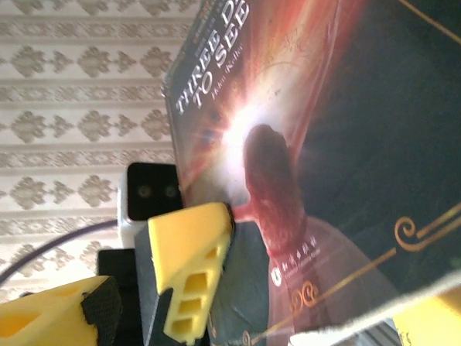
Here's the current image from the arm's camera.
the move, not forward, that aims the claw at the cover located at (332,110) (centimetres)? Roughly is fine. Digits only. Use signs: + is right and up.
2, 5
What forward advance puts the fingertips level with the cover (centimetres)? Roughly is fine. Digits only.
1
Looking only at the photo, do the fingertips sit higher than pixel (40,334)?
yes
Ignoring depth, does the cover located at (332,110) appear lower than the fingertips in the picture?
no
